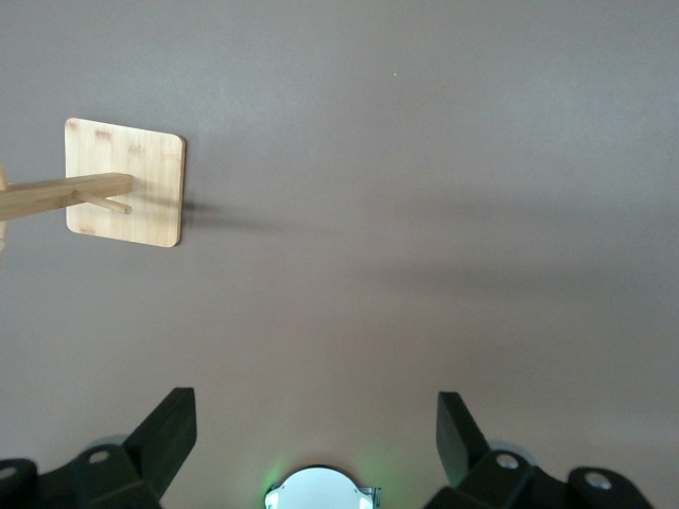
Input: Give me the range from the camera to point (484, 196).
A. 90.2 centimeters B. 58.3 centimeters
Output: B.
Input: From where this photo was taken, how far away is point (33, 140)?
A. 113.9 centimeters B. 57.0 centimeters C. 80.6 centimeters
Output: B.
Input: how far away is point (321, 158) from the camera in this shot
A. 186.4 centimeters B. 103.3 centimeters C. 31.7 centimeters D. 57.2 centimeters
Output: D.
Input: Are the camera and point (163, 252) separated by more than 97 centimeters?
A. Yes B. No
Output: B.
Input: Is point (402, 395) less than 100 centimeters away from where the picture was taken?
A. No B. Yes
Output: B.
